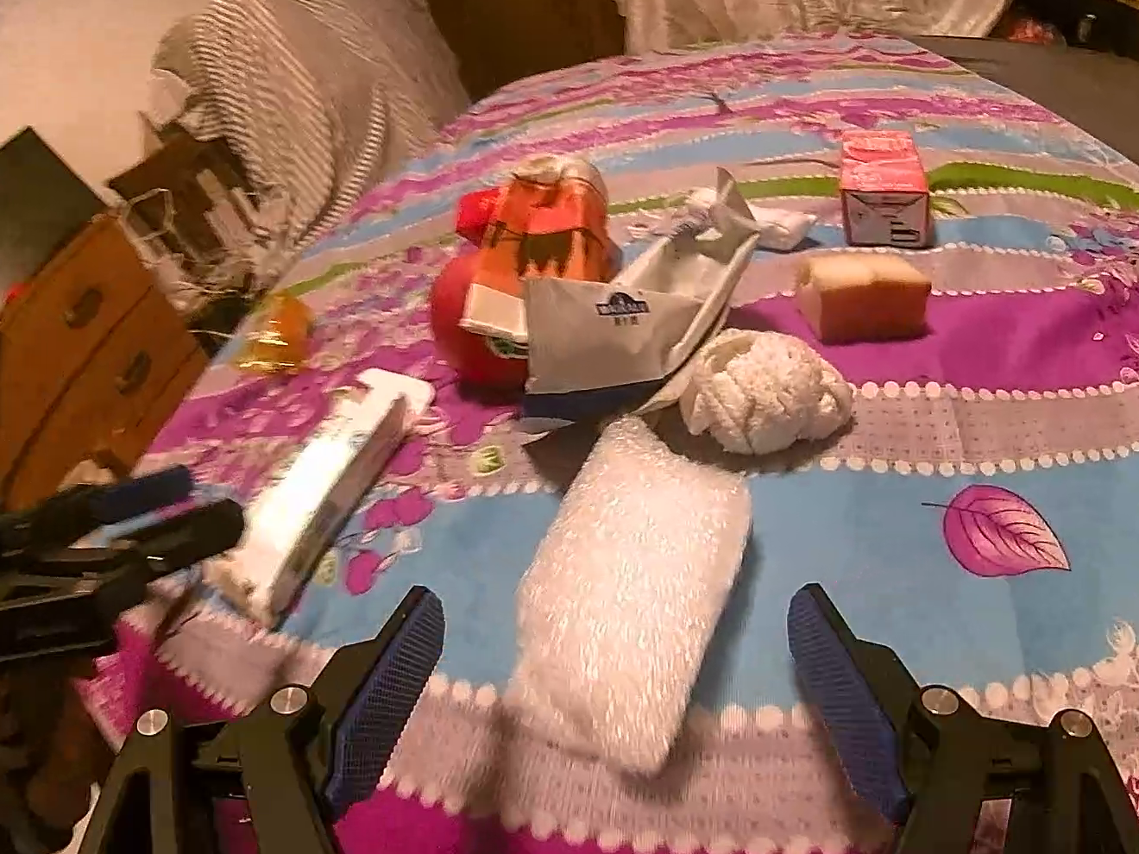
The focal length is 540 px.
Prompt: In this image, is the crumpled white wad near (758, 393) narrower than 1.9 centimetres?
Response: Nope.

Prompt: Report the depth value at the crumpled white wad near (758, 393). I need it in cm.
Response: Roughly 14.6 centimetres.

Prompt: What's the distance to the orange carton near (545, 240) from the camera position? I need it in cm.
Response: Roughly 19.2 centimetres.

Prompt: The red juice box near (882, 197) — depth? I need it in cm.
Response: Roughly 22.7 centimetres.

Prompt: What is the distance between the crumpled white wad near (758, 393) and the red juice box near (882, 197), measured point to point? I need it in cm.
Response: Roughly 17.1 centimetres.

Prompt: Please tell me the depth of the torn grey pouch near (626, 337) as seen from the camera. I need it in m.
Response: Roughly 0.158 metres.

